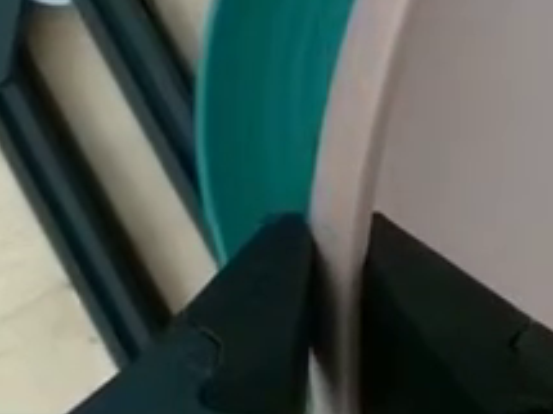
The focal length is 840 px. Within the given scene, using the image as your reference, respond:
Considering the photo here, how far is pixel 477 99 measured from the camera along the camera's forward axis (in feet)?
0.383

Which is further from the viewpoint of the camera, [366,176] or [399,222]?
[399,222]

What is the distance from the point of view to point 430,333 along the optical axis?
76mm

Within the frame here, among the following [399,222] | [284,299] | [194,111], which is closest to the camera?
[284,299]

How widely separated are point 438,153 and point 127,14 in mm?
191

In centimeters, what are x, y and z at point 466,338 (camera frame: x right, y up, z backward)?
(1.6, -1.1, -7.4)

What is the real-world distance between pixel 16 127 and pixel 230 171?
0.317ft

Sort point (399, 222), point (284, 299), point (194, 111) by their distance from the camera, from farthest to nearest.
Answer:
1. point (194, 111)
2. point (399, 222)
3. point (284, 299)

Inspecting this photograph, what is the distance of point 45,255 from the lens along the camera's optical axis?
329 millimetres

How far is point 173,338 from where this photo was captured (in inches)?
2.85

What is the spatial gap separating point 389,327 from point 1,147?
0.820ft

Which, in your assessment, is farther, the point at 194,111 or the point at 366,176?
the point at 194,111

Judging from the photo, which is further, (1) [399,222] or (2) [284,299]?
(1) [399,222]

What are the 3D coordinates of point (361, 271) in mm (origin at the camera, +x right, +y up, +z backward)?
(9, -7, -94)

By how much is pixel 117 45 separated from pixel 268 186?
0.246ft

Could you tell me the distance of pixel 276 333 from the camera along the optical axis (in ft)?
0.242

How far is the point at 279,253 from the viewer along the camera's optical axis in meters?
0.093

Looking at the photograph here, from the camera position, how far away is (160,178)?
30.6 cm

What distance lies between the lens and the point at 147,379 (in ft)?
0.213

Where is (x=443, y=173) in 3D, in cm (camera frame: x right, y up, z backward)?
(2.3, 0.5, -11.8)

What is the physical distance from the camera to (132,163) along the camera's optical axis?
30.8 centimetres

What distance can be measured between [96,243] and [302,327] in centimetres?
23.4
